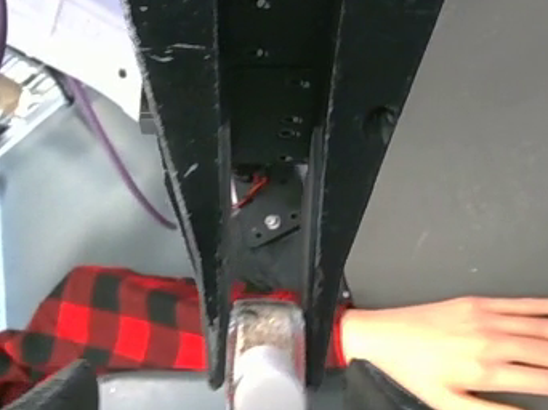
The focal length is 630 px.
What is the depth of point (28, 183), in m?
0.872
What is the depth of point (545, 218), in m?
0.457
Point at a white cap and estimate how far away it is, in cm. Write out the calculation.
Pixel: (271, 404)
Edges: (233, 393), (305, 393)
Apparent size = 305 - 233 = 72 px
Physical size ~ 1.7 cm
Depth = focal length * physical size / apparent size = 630 * 1.7 / 72 = 14.9 cm
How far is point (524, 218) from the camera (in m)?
0.466
